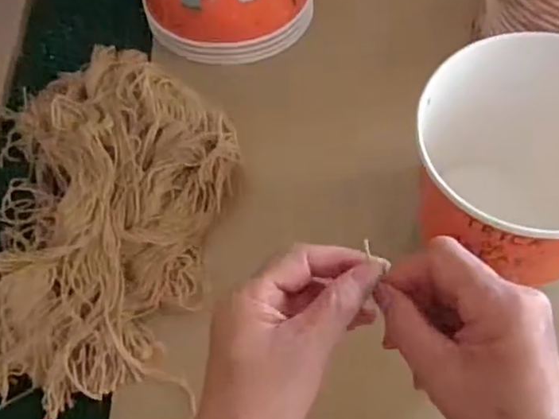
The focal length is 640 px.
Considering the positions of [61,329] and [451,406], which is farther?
[61,329]

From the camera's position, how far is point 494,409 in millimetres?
282

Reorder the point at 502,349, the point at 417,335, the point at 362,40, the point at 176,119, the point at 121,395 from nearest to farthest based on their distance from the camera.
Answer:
the point at 502,349
the point at 417,335
the point at 121,395
the point at 176,119
the point at 362,40

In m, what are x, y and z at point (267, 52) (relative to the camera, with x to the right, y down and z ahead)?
(-0.011, -0.152, 0.637)

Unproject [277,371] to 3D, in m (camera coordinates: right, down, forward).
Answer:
(-0.001, 0.077, 0.298)

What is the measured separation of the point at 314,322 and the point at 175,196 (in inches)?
9.34

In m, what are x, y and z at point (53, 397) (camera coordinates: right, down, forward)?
(-0.167, 0.140, 0.468)

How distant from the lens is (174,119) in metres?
0.54

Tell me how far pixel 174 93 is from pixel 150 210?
0.341 ft

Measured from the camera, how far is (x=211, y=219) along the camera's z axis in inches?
20.52

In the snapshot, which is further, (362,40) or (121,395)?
(362,40)

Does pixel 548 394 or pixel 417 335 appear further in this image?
pixel 417 335

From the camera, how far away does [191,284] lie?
19.83 inches

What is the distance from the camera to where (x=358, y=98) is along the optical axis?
81.8 cm

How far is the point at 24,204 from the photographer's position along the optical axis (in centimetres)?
55.1

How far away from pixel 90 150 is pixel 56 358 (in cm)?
16.2

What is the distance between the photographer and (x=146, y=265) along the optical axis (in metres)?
0.50

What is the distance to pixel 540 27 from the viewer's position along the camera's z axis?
539 mm

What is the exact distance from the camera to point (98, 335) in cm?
46.8

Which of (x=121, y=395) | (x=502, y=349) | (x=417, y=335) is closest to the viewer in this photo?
(x=502, y=349)

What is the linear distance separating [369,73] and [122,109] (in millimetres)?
376

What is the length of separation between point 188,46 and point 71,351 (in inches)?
11.75

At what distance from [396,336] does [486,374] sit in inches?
2.09
